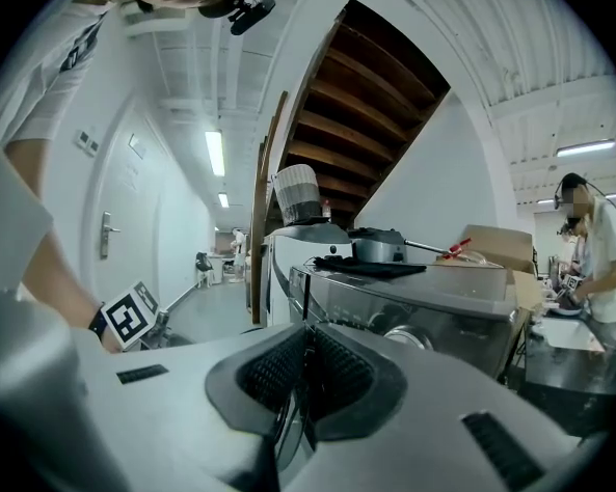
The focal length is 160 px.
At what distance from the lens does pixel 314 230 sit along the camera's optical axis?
0.935 meters

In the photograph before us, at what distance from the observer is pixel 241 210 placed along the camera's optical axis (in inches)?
171.28

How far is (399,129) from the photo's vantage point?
50.14 inches

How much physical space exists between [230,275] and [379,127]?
4.603 m

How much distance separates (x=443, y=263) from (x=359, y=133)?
137.3 cm

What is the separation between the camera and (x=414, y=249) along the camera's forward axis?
4.544 feet

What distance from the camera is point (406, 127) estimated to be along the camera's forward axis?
4.196 feet

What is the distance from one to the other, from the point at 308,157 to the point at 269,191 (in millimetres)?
610

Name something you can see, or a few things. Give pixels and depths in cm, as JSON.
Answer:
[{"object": "washing machine", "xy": [424, 306], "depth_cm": 14.6}]

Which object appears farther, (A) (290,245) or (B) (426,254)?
(B) (426,254)

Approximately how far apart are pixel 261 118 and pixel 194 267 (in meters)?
3.183

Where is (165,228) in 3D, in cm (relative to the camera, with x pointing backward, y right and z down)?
(-168.1, -191.2, -22.4)

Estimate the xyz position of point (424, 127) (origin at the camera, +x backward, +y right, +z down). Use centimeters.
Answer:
(-119.7, 124.4, -127.1)

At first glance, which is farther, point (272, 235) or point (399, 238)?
point (399, 238)

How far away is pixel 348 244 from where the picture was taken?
1047 millimetres

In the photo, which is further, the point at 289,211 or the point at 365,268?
the point at 289,211

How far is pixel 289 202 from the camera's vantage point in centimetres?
114.1

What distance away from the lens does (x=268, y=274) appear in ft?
3.608
